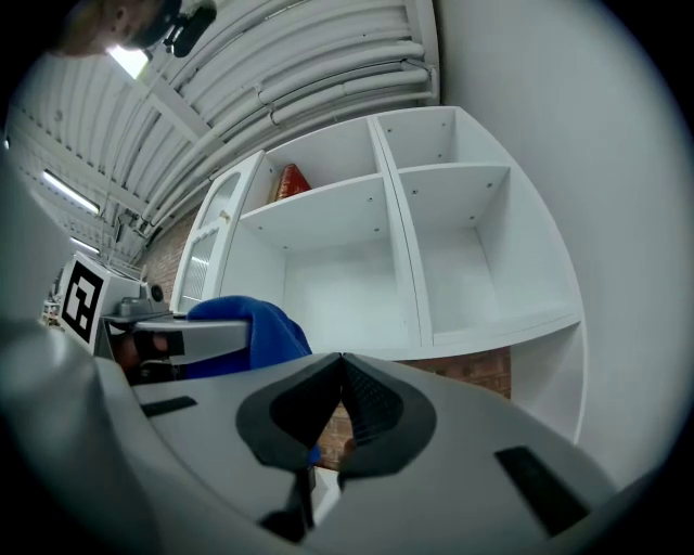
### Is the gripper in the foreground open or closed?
It is closed.

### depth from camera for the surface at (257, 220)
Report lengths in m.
The depth is 0.399 m.

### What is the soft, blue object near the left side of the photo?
A blue cloth.

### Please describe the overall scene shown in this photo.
A wide-angle view shows a white shelving unit with mostly empty compartments, standing beside a plain pale wall under a white ceiling with exposed pipes. A red item rests in an upper compartment, and a second gripper at the left holds a blue cloth. The jaws of the camera's own gripper are visible in the foreground.

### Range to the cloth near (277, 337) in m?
0.132 m, roughly.

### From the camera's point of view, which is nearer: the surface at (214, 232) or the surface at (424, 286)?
The closer one is the surface at (424, 286).

